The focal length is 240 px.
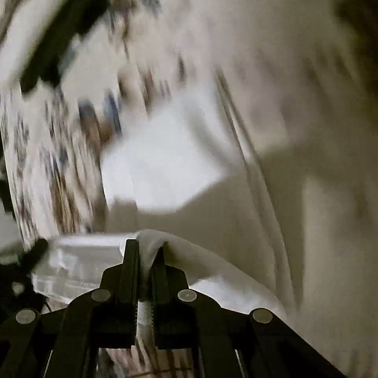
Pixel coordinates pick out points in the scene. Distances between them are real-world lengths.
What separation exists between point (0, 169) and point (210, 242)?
5.710 feet

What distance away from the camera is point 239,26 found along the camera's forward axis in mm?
140

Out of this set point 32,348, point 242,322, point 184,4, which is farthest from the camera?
point 184,4

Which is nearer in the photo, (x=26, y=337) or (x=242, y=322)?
(x=26, y=337)

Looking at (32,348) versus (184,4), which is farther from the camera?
(184,4)

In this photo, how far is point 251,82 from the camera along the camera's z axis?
0.480 ft

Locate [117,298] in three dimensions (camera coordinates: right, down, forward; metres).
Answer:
(-0.023, 0.038, 0.075)

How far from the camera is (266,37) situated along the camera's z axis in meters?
0.13

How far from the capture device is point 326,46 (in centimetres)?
11.4

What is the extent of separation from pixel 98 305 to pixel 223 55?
0.548ft

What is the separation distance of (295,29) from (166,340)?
6.89 inches

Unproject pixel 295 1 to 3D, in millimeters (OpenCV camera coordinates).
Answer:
(78, -120, 114)

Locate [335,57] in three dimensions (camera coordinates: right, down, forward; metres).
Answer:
(0.094, -0.076, 0.112)

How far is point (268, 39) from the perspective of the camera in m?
0.13

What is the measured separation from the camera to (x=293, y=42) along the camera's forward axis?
12.4 cm

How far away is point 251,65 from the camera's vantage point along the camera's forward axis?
144 millimetres

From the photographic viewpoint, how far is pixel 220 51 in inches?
6.08

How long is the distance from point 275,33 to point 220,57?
0.04 metres

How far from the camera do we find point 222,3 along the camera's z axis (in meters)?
0.14

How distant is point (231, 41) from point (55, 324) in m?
0.19

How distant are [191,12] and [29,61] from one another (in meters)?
0.31

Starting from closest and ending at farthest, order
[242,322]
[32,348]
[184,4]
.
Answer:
[32,348] < [242,322] < [184,4]
